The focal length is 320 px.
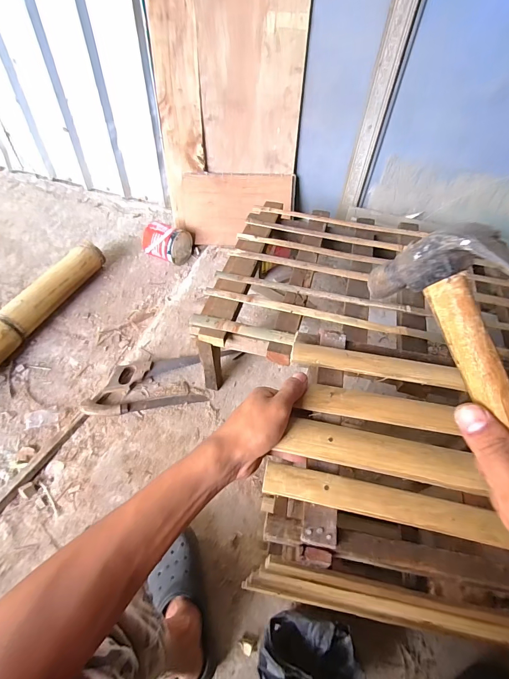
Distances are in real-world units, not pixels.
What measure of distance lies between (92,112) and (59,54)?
0.22 m

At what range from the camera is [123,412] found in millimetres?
961

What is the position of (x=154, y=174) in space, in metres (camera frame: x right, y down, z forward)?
(-0.527, -0.873, 1.717)

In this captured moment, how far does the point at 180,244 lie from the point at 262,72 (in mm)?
689

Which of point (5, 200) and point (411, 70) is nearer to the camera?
point (411, 70)

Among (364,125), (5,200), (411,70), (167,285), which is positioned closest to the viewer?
(411,70)

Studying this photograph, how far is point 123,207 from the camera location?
180.4 centimetres

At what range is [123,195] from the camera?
183.5 centimetres

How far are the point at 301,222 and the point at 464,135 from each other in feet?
2.04

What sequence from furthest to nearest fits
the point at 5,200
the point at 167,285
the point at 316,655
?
the point at 5,200 → the point at 167,285 → the point at 316,655

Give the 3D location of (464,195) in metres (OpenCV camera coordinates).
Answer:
(0.776, -0.532, 1.201)

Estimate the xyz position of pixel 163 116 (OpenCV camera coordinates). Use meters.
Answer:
(-0.365, -0.893, 1.299)

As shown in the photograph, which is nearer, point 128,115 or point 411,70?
point 411,70

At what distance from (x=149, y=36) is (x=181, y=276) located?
0.85m

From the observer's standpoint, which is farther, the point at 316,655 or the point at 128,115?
the point at 128,115

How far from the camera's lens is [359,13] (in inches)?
37.47

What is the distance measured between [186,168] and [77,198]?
0.83m

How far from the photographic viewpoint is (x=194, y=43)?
1121mm

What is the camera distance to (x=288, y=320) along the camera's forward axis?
797mm

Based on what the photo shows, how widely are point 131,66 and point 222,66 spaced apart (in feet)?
1.72

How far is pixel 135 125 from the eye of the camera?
5.138 ft

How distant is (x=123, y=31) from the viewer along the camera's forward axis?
130.5 centimetres

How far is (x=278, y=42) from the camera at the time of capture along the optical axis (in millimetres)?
1063
